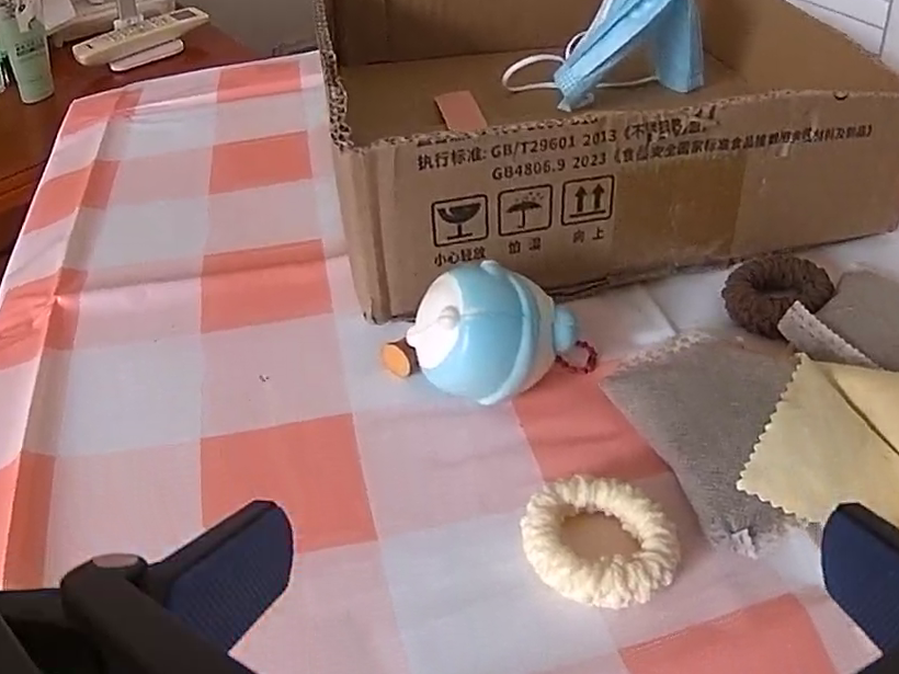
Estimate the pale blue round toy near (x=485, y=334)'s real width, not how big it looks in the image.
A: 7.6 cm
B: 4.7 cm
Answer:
B: 4.7 cm
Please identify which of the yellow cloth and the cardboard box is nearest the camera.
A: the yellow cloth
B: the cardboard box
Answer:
A: the yellow cloth
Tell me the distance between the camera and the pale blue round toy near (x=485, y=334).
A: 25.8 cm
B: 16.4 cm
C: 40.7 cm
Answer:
A: 25.8 cm
